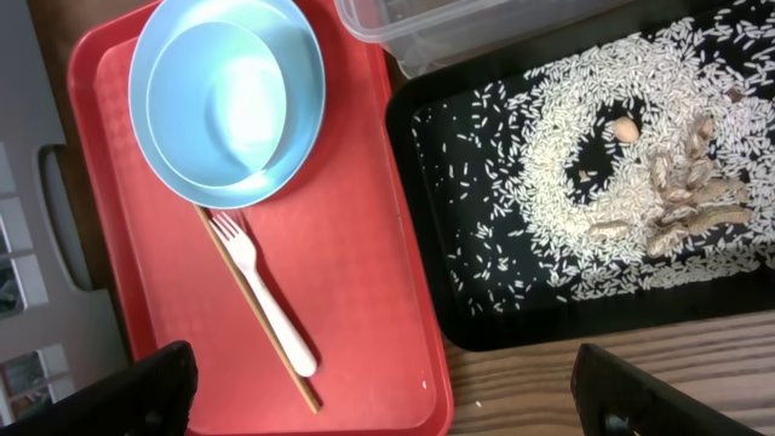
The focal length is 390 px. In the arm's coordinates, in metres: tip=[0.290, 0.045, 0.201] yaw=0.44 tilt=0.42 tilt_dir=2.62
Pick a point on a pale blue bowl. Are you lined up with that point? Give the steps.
Pale blue bowl: pixel (273, 18)
Going straight down, the gripper lands at: (452, 240)
Error right in the image ~ -0.140 m
Error up in the image ~ 0.169 m
Image right, in the arm's axes = (cos(yaw), sin(yaw)) = (cos(0.44), sin(0.44)) = (0.905, 0.426)
Image up, in the arm's axes = (-sin(yaw), cos(yaw)) = (-0.426, 0.905)
Move = error right * image right + error up * image up = -0.140 * (0.905, 0.426) + 0.169 * (-0.426, 0.905) = (-0.199, 0.093) m
Target = tip + move = (0.290, 0.045) + (-0.199, 0.093) = (0.091, 0.138) m
Length of the move = sqrt((-0.199)**2 + 0.093**2) = 0.220 m
Lined up (within 0.02 m)? 0.220 >= 0.02, so no
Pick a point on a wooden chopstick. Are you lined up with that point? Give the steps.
Wooden chopstick: pixel (299, 382)
Going straight down, the gripper lands at: (452, 240)
Error right in the image ~ -0.129 m
Error up in the image ~ -0.131 m
Image right, in the arm's axes = (cos(yaw), sin(yaw)) = (cos(0.44), sin(0.44)) = (0.905, 0.426)
Image up, in the arm's axes = (-sin(yaw), cos(yaw)) = (-0.426, 0.905)
Move = error right * image right + error up * image up = -0.129 * (0.905, 0.426) + (-0.131) * (-0.426, 0.905) = (-0.061, -0.174) m
Target = tip + move = (0.290, 0.045) + (-0.061, -0.174) = (0.229, -0.129) m
Length of the move = sqrt((-0.061)**2 + (-0.174)**2) = 0.184 m
Lined up (within 0.02 m)? 0.184 >= 0.02, so no
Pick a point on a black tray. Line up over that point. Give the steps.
Black tray: pixel (730, 296)
Going straight down, the gripper lands at: (452, 240)
Error right in the image ~ 0.172 m
Error up in the image ~ -0.025 m
Image right, in the arm's axes = (cos(yaw), sin(yaw)) = (cos(0.44), sin(0.44)) = (0.905, 0.426)
Image up, in the arm's axes = (-sin(yaw), cos(yaw)) = (-0.426, 0.905)
Move = error right * image right + error up * image up = 0.172 * (0.905, 0.426) + (-0.025) * (-0.426, 0.905) = (0.166, 0.051) m
Target = tip + move = (0.290, 0.045) + (0.166, 0.051) = (0.456, 0.096) m
Length of the move = sqrt(0.166**2 + 0.051**2) = 0.174 m
Lined up before moving (within 0.02 m)? 0.174 >= 0.02, so no
